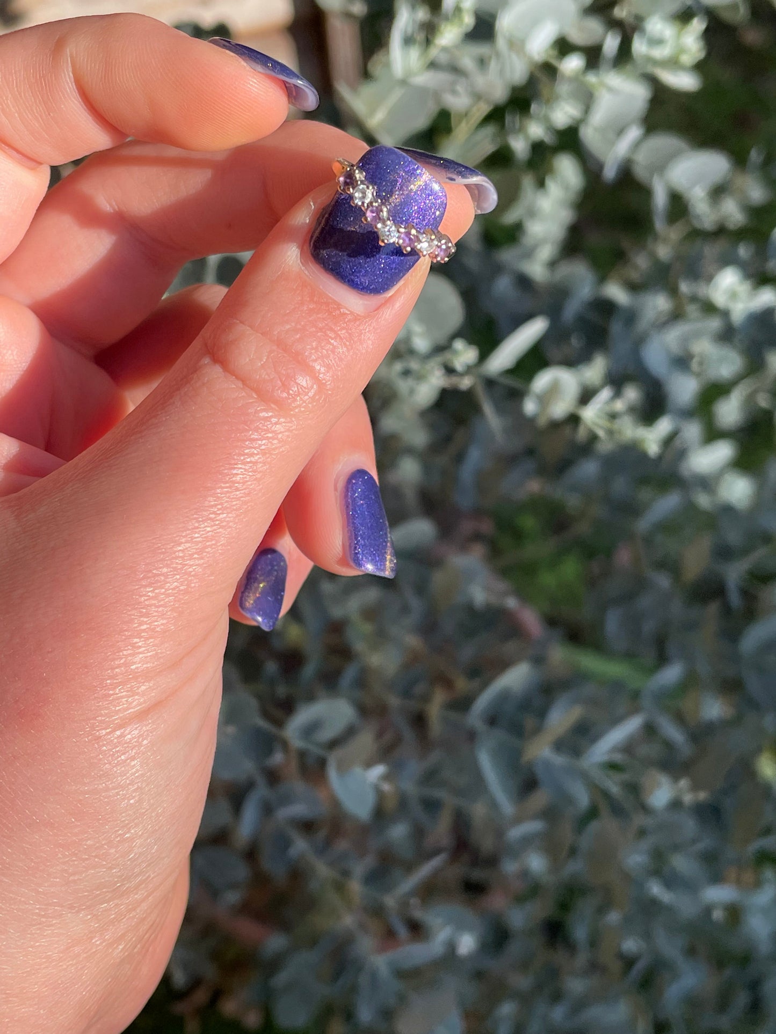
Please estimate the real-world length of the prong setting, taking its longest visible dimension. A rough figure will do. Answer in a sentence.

I make the prong setting about 18 millimeters.

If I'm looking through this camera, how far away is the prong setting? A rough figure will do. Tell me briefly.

140 millimeters or so.

